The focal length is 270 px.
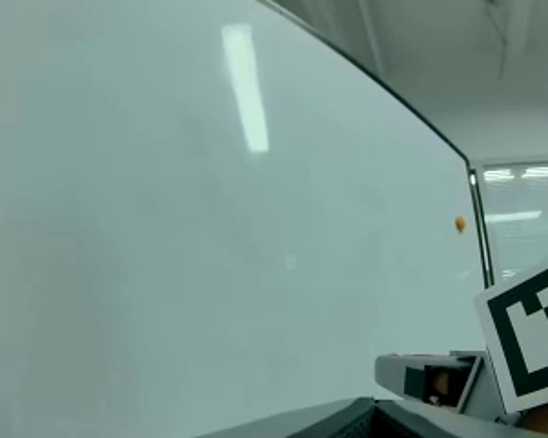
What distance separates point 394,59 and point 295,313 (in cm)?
273.1

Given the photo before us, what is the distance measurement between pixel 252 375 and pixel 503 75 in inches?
107.89

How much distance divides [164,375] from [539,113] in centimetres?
252.0

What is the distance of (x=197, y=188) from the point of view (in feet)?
0.85

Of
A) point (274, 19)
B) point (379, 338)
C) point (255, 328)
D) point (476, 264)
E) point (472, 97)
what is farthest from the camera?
point (472, 97)

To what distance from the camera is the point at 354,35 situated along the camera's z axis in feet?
6.89

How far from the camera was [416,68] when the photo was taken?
7.147 feet

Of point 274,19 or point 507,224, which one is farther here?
point 507,224

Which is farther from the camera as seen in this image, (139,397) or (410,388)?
(139,397)

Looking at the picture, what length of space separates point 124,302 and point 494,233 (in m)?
1.80

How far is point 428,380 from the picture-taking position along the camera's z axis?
132 mm

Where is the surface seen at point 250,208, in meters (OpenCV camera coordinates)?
(-0.023, -0.011, 0.276)

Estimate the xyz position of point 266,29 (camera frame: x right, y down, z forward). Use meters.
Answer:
(-0.026, -0.279, 0.390)

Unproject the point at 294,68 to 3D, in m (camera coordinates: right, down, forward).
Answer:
(0.018, -0.217, 0.386)

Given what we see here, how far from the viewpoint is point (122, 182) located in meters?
0.23

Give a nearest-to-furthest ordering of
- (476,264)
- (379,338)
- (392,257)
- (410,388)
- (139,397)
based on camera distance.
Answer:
(410,388) < (139,397) < (379,338) < (392,257) < (476,264)

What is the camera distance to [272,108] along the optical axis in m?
0.34

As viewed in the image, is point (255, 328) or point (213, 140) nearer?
point (255, 328)

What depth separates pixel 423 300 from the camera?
1.122 ft

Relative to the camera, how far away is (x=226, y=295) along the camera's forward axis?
0.23 meters

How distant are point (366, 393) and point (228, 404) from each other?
15.3 cm

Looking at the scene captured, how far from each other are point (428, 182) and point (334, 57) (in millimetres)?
285

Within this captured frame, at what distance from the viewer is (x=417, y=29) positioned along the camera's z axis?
1.93 m
